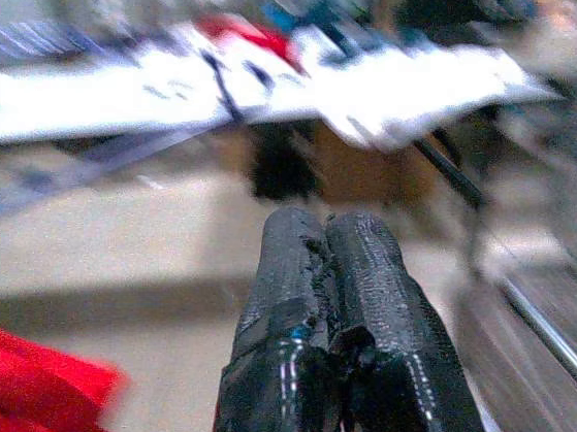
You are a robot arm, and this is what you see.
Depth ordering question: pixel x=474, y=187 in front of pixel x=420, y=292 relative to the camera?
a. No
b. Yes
a
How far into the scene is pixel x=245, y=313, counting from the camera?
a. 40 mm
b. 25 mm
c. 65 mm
c
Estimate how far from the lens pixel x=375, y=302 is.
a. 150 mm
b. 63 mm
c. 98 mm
b
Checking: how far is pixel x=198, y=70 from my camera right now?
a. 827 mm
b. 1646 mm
a
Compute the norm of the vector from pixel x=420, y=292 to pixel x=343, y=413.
23 mm
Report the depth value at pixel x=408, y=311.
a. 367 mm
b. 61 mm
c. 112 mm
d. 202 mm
b
